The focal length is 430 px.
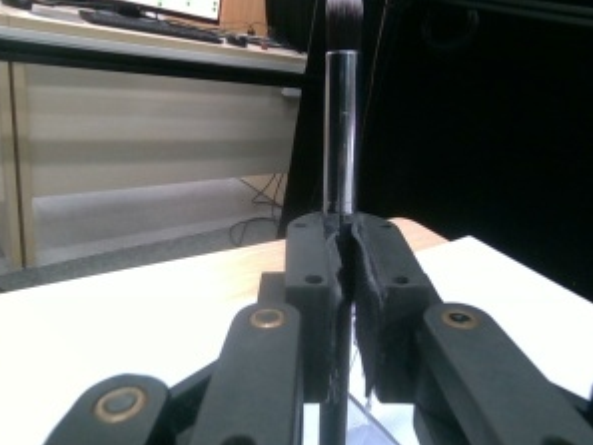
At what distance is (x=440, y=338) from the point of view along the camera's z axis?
0.216ft

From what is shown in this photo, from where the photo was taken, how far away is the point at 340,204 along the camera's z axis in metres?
0.106

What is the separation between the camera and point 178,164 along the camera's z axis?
1.590m

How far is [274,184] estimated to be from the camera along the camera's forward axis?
220.7 centimetres

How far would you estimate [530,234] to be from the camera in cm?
118.3

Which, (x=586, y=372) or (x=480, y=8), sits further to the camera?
(x=480, y=8)

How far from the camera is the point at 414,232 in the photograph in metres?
0.591

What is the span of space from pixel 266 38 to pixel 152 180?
0.918 m

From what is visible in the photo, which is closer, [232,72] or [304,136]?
[232,72]

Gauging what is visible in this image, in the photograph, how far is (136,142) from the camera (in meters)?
1.435

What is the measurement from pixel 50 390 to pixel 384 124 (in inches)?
55.37

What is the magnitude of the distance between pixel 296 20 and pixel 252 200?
2.877 feet

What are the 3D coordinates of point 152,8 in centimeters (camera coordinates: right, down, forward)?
(-50.7, -75.4, 152.3)

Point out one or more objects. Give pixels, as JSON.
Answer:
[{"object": "brush", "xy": [338, 112]}]

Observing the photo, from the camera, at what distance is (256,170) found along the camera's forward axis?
6.137 ft

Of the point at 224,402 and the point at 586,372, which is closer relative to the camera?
the point at 224,402

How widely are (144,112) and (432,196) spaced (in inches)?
38.08

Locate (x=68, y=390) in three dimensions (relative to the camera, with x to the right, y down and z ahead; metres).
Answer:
(-0.127, 0.094, 0.241)
